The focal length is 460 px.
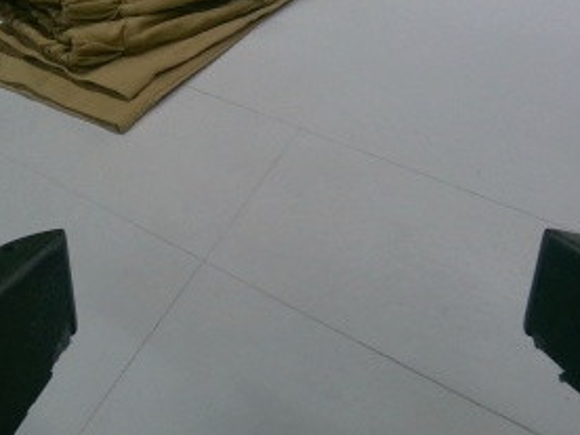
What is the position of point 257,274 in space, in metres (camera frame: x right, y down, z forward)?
(-0.015, 0.025, 0.203)

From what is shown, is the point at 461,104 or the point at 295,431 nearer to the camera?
the point at 295,431

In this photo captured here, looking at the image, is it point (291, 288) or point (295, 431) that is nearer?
point (295, 431)

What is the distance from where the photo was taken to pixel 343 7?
0.31 meters

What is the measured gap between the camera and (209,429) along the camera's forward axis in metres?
0.17

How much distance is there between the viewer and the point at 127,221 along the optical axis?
8.57 inches

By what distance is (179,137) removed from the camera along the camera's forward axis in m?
0.25

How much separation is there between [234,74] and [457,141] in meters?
0.13

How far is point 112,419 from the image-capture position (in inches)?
6.65

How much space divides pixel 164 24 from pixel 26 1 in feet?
0.28

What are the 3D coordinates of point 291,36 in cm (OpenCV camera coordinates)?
(0.0, -11.8, 29.7)

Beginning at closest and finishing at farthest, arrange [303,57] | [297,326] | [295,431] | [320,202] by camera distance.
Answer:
[295,431]
[297,326]
[320,202]
[303,57]

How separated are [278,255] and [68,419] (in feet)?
0.35

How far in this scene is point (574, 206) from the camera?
224 mm

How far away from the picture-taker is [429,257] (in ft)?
0.68

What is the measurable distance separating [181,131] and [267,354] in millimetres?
133

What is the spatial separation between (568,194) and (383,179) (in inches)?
3.43

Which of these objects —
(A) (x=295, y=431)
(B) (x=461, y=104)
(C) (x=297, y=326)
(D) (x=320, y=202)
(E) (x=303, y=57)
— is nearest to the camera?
(A) (x=295, y=431)

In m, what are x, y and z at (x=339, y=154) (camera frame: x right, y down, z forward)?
(0.025, -0.033, 0.242)

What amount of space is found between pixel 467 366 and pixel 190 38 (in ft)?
0.78

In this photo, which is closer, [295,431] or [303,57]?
[295,431]

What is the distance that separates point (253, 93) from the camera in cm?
26.7

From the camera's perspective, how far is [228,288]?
0.653ft
